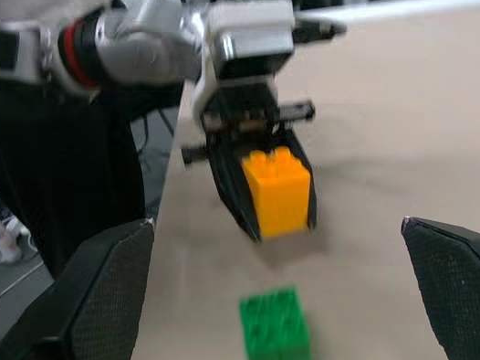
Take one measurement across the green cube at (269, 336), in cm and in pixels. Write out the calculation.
Real size ~ 2.8 cm
Opposite edges: (245, 342), (308, 328)
Apparent size = sqrt((308 - 245)**2 + (342 - 328)**2) = 65 px
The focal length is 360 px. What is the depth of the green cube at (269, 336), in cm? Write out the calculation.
Depth = focal length * real size / apparent size = 360 * 2.8 / 65 = 15.5 cm
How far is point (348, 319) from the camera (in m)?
0.20
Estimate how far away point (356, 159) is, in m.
0.31
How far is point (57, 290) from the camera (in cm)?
6.4
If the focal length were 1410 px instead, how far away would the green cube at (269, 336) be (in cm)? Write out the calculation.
Depth = focal length * real size / apparent size = 1410 * 2.8 / 65 = 60.7 cm
